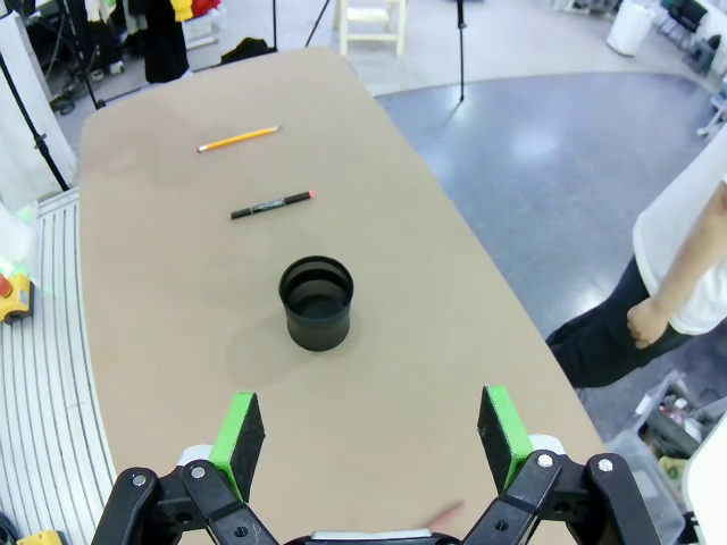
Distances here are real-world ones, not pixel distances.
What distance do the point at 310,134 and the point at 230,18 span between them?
2892 millimetres

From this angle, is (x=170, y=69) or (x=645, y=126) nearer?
(x=170, y=69)

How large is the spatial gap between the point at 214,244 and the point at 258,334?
0.163m

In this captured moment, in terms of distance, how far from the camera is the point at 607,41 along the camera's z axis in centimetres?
331.9

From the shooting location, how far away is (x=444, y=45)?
2697mm

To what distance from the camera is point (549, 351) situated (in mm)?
537

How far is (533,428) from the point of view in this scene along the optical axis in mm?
484

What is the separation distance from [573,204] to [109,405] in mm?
2210

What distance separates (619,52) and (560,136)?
7.503ft

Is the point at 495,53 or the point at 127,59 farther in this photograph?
the point at 495,53

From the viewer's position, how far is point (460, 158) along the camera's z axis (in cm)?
207.5

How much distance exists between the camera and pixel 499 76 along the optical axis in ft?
8.385

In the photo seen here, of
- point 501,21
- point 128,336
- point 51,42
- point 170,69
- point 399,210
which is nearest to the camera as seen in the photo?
point 128,336

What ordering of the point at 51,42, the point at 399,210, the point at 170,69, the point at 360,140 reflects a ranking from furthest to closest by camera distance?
the point at 51,42 > the point at 170,69 > the point at 360,140 > the point at 399,210

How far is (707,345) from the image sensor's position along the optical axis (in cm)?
160.1

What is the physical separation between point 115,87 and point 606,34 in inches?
189.90

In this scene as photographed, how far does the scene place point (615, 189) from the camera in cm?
210.5

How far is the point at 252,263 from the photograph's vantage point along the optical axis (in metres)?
0.575

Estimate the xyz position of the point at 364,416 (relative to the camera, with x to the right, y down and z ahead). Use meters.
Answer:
(0.003, 0.159, 0.483)

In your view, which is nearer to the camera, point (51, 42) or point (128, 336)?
point (128, 336)

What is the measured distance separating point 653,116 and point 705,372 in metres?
2.303

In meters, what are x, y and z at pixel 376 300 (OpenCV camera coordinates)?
(0.020, 0.021, 0.562)

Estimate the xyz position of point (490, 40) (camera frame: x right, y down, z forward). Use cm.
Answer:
(105.0, -200.5, 284.2)
